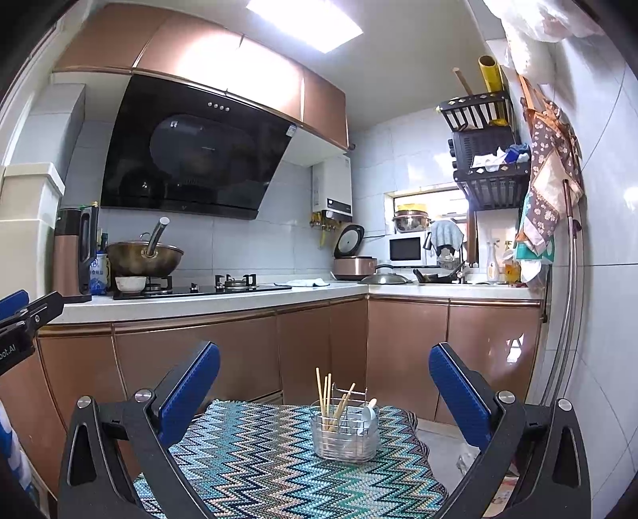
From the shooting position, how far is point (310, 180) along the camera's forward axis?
1.787 meters

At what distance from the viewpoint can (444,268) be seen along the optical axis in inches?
59.06

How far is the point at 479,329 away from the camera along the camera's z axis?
0.917 meters

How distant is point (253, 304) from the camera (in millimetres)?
793

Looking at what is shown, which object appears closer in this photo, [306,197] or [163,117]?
[163,117]

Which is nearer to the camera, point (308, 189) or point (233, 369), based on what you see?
point (233, 369)

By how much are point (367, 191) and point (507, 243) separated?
3.888 ft

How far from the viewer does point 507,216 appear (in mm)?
1236

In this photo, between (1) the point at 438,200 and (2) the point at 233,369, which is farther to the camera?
(1) the point at 438,200

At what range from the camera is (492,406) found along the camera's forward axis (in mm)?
66

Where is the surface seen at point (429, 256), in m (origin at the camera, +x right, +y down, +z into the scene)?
(0.717, -0.104, 1.574)

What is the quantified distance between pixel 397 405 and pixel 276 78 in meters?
1.911

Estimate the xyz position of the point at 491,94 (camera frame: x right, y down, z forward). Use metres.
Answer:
(0.814, -0.860, 0.747)

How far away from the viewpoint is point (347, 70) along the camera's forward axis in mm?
1219

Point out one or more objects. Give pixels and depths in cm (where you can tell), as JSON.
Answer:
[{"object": "white microwave", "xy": [406, 250], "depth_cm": 171.0}, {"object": "white countertop", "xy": [223, 300], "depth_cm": 71.0}, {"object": "open rice cooker", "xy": [353, 256]}, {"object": "wire caddy", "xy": [345, 435]}]

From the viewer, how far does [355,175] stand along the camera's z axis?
80.21 inches

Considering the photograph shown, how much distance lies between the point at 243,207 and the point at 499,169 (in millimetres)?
1312

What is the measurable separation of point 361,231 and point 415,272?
0.846 m
